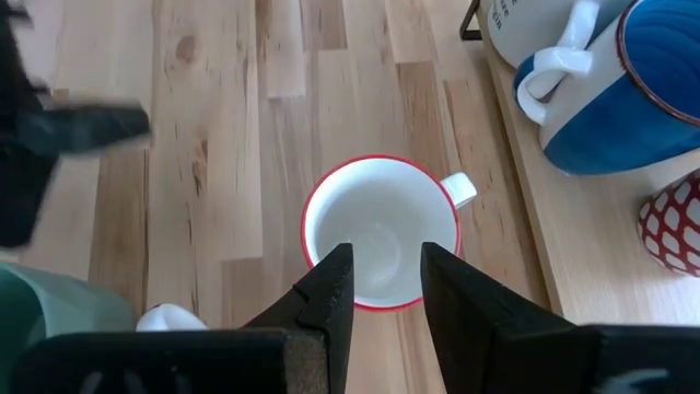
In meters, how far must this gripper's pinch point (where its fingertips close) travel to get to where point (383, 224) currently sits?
0.175

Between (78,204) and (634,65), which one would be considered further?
(78,204)

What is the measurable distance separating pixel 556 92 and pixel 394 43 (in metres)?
0.171

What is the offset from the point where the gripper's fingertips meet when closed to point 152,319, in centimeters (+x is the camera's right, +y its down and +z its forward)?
(-11.8, 4.4, 7.5)

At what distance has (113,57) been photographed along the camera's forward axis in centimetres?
32.2

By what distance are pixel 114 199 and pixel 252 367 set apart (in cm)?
31.1

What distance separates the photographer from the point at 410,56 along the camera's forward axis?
13.70 inches

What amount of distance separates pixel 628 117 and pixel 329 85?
23.1 cm

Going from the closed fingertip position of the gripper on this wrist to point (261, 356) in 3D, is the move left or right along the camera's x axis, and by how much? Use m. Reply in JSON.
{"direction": "left", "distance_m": 0.020}

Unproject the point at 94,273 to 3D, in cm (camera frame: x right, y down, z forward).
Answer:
(-20.0, 5.6, 26.7)

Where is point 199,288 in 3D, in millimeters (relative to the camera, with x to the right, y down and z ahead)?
(-120, 68, 269)

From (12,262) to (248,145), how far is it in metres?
0.196

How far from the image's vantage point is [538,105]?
0.817 feet

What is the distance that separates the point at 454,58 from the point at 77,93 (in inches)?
13.77

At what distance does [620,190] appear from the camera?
0.272 metres

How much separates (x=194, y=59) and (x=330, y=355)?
342 millimetres

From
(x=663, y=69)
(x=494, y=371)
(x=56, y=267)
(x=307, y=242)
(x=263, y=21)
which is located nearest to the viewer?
(x=494, y=371)

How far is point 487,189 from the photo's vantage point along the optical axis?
0.312 metres

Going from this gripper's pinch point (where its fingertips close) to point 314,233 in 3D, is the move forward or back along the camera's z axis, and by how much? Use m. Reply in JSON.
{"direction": "forward", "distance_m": 0.091}

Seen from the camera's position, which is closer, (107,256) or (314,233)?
(314,233)

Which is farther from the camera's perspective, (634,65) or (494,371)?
(634,65)

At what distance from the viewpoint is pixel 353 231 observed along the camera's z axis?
0.289 m

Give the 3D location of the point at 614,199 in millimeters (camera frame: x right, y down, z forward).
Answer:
(197, 0, 269)

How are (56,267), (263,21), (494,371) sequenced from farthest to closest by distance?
(263,21), (56,267), (494,371)

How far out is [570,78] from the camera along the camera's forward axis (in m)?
0.219

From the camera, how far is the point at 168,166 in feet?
0.971

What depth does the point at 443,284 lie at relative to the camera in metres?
0.084
